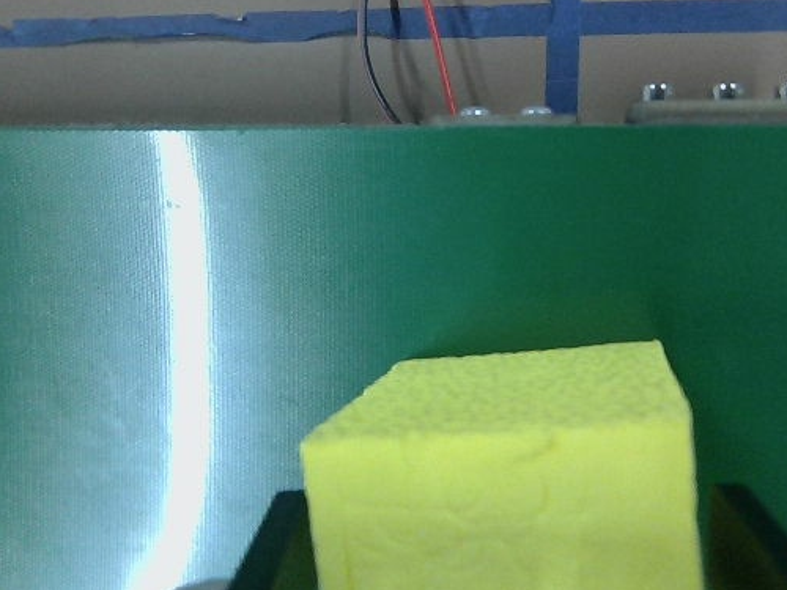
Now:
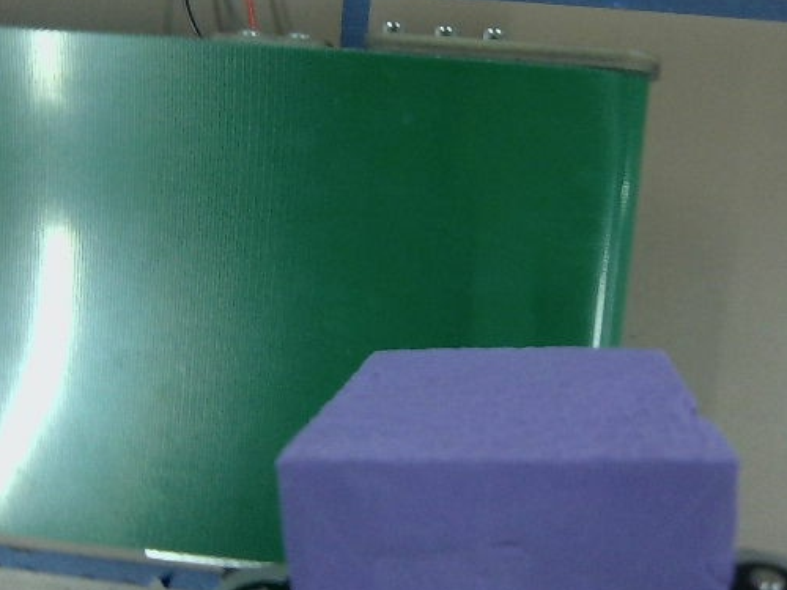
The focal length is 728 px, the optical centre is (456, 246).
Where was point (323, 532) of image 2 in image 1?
moved
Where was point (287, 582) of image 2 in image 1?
on the gripper
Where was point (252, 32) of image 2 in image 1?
[442, 96]
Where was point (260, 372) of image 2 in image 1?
hidden
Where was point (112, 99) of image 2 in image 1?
[318, 205]
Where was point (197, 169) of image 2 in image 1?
[424, 283]
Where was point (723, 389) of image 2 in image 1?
out of view
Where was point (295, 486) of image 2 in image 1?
moved
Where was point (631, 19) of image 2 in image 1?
out of view
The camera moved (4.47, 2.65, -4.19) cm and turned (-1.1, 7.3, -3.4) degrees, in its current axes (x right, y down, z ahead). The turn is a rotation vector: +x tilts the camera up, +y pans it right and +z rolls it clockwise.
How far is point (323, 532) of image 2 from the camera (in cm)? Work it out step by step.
Same point in image 1: it moved, so can't triangulate
Estimated depth ≈ 10.6 cm
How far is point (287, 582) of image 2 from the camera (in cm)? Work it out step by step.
Same point in image 1: it moves with the camera, so can't triangulate
Estimated depth ≈ 10.9 cm
